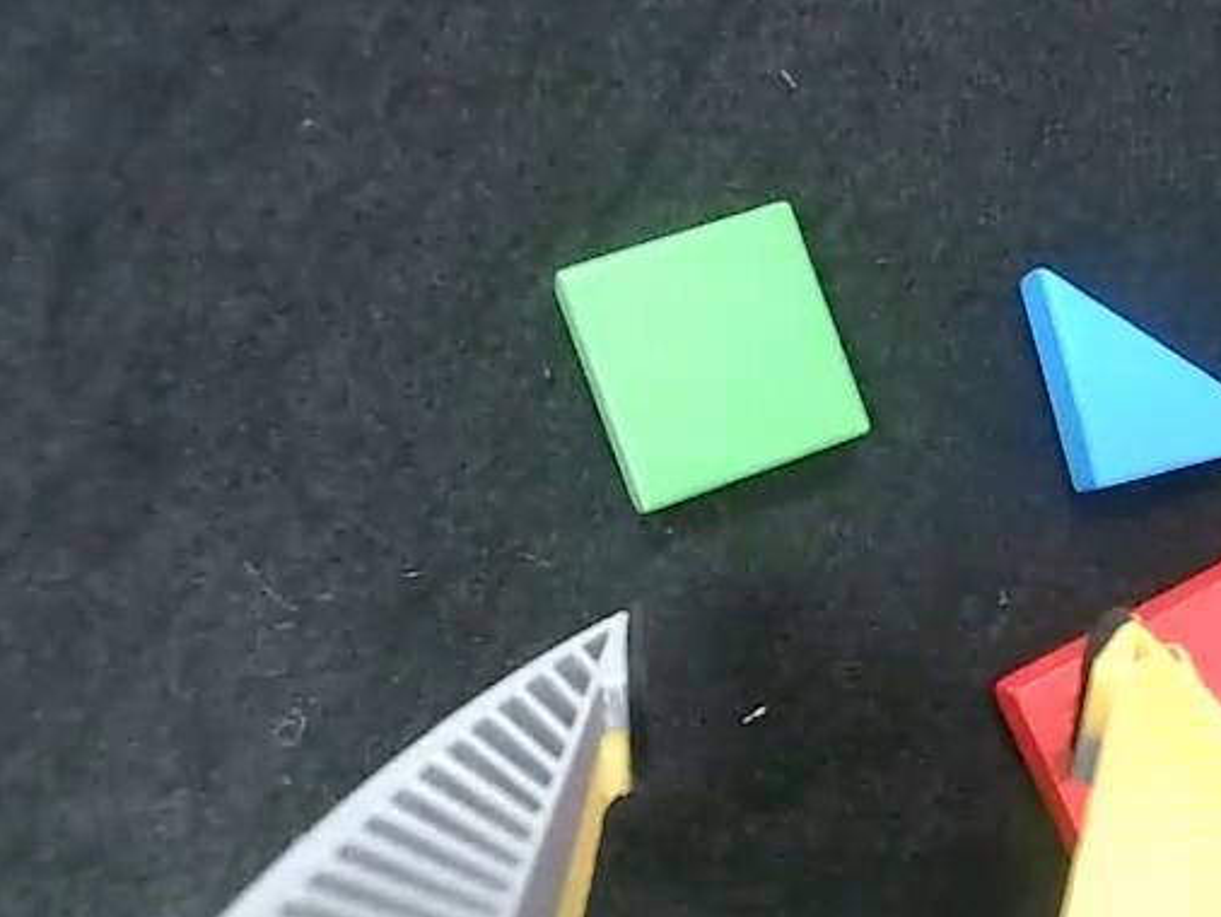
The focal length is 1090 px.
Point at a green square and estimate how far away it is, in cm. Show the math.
Location: (703, 326)
Opposite edges: (669, 236), (755, 475)
Span in pixels = sqrt((755 - 669)^2 + (475 - 236)^2) = 254 px
True span: about 3.5 cm
Distance from the camera = focal length * true span / span in pixels = 1090 * 3.5 / 254 = 15.0 cm
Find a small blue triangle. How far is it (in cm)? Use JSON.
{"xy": [1137, 411], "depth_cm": 16.4}
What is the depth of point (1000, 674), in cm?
16.6
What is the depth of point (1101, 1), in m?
0.18
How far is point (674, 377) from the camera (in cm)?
15.1
